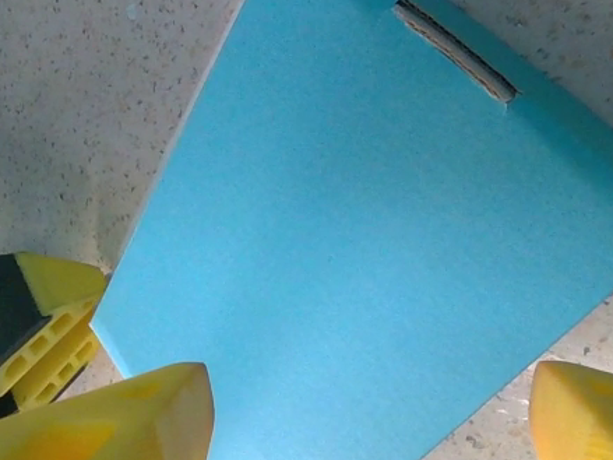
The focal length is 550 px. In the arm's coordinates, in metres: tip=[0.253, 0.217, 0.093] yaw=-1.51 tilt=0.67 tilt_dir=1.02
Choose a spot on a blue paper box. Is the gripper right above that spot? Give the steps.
Blue paper box: at (367, 236)
Spot straight below the gripper: (486, 307)
Error right in the picture ≈ -0.034 m
Error up in the picture ≈ 0.015 m
Picture right, in the arm's axes = (cos(yaw), sin(yaw)) = (cos(-1.51), sin(-1.51)) = (0.061, -0.998)
Picture up, in the arm's axes = (-sin(yaw), cos(yaw)) = (0.998, 0.061)
Move = error right * picture right + error up * picture up = -0.034 * (0.061, -0.998) + 0.015 * (0.998, 0.061) = (0.013, 0.035) m
Goal = tip + move = (0.253, 0.217) + (0.013, 0.035) = (0.266, 0.252) m
Length of the move = sqrt(0.013^2 + 0.035^2) = 0.037 m
Lined up (within 0.02 m)? 0.037 >= 0.02, so no
